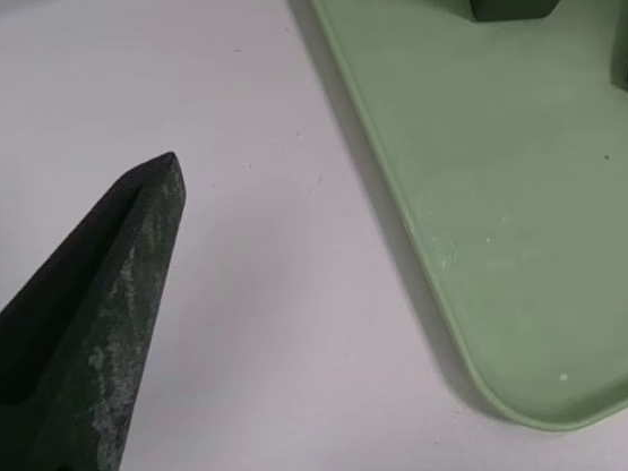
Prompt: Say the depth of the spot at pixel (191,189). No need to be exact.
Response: 0.28 metres.

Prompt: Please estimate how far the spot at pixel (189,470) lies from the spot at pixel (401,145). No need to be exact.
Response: 0.14 metres.

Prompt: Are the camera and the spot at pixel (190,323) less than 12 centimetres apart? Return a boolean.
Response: False

